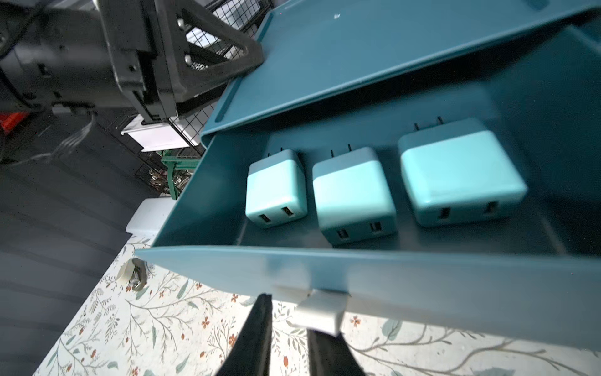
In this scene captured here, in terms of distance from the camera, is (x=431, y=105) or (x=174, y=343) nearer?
(x=431, y=105)

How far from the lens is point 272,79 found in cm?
14.7

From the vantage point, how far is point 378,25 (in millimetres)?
130

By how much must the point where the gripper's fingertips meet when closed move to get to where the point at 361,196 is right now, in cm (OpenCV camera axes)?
(3.3, -4.5, 0.8)

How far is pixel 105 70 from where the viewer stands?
0.126 m

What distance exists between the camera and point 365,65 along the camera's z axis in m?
0.111

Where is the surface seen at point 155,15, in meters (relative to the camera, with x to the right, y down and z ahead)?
(-0.082, -0.094, 0.125)

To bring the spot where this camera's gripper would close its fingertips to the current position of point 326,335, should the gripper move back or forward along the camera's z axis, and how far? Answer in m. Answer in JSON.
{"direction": "back", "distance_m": 0.024}

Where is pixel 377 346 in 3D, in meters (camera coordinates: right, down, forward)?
(0.088, 0.156, 0.218)

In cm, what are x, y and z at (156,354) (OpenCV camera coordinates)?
(-20.8, 24.2, 32.1)

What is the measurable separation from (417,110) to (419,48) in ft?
0.183

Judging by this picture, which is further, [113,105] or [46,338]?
[46,338]

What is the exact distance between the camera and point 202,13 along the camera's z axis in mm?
142

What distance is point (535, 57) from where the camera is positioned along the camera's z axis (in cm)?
9.7

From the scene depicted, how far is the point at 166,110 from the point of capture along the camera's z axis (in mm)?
154

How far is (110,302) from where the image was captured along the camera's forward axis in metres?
0.430

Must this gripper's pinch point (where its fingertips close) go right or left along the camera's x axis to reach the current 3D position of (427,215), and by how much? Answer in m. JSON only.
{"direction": "right", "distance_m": 0.061}

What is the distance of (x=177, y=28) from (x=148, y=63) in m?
0.028

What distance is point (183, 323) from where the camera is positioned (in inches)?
13.06

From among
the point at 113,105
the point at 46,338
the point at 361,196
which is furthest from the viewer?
the point at 46,338

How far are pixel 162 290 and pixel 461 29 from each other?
0.498m

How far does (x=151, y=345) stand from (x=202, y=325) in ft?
0.329

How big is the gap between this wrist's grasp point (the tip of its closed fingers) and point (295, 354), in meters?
0.201

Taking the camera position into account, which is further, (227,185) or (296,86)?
(227,185)

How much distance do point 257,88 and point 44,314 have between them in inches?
26.45

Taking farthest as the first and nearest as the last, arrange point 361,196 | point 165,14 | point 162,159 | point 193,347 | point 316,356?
point 162,159, point 193,347, point 165,14, point 361,196, point 316,356

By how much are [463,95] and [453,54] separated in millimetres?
63
